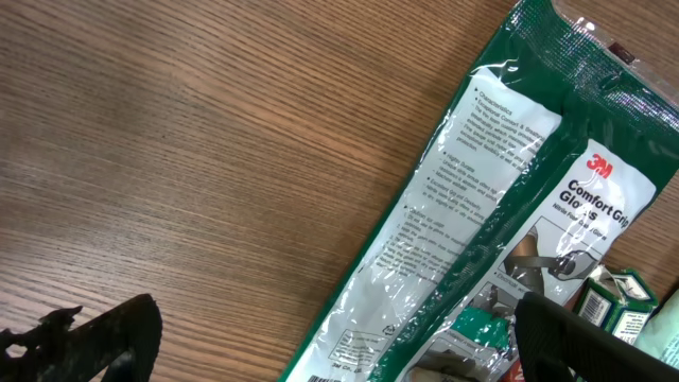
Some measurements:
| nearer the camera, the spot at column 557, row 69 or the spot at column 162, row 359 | the spot at column 557, row 69 |
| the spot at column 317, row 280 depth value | 20 centimetres |
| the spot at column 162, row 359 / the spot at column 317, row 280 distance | 11 centimetres |
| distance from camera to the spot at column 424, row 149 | 18 centimetres |
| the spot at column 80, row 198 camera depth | 17 centimetres |
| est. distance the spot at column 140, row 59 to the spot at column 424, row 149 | 14 centimetres |
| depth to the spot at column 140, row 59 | 16 centimetres |
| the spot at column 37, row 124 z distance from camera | 16 centimetres |
